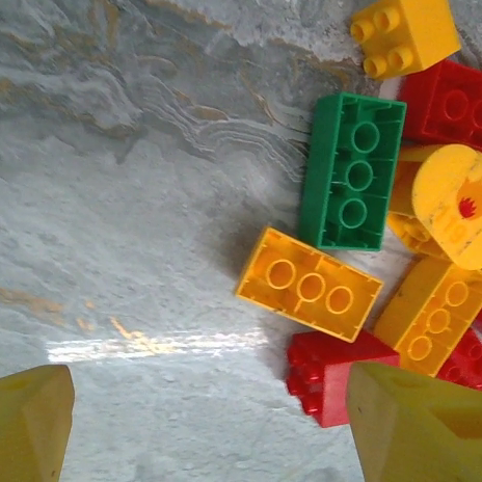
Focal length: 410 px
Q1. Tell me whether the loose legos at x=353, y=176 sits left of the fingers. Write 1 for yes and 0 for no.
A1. 0

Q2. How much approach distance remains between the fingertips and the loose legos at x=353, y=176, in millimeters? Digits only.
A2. 103

